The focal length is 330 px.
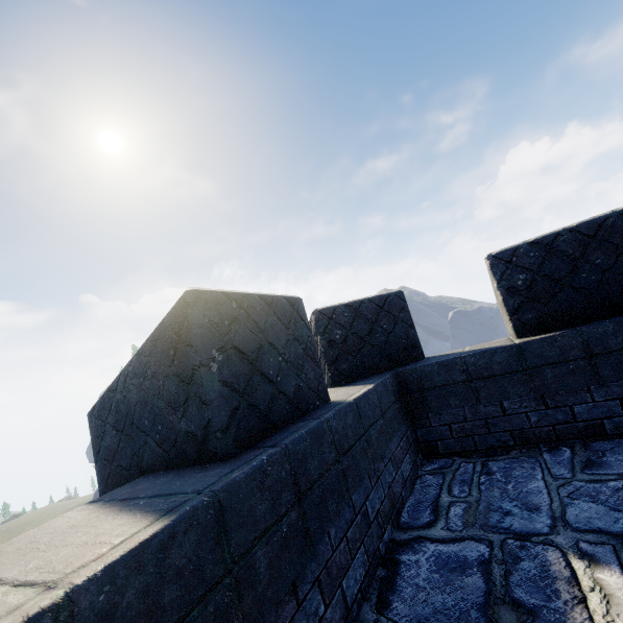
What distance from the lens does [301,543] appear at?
1.64 m

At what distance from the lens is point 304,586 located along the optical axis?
5.20 ft

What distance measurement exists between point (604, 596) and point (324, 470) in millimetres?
1407

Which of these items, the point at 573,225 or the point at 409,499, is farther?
the point at 573,225

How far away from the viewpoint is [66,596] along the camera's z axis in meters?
0.85

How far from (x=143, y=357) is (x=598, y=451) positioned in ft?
12.3

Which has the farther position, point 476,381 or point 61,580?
point 476,381

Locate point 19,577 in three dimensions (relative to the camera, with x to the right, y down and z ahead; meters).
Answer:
(-0.88, 0.80, 1.01)

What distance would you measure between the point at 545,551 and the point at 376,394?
152 cm

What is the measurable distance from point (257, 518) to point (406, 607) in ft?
3.63

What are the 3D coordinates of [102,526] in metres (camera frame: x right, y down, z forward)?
(-0.79, 0.82, 1.27)

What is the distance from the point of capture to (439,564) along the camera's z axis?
211cm

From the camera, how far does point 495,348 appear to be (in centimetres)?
348

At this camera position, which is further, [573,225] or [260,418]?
[573,225]

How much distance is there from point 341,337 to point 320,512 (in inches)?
97.3

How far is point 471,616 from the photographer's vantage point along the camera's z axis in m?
1.69

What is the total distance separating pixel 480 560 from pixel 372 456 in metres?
0.89

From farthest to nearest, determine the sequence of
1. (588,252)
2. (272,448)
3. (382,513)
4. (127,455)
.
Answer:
(588,252), (382,513), (127,455), (272,448)

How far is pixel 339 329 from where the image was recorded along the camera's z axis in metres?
4.20

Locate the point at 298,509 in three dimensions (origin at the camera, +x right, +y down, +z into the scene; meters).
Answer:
(-0.07, 1.01, 1.71)

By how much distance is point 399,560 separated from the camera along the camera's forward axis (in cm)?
224

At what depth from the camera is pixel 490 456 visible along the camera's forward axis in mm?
3424

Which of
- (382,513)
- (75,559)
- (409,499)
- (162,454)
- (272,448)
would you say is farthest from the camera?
(409,499)
